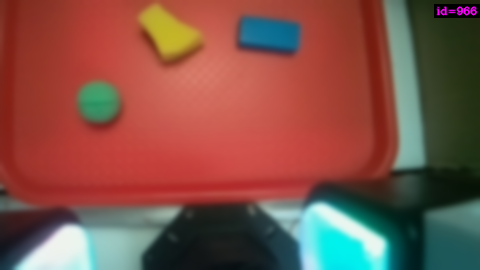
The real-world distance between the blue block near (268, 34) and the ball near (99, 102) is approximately seven inches.
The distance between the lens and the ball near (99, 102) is ten inches.
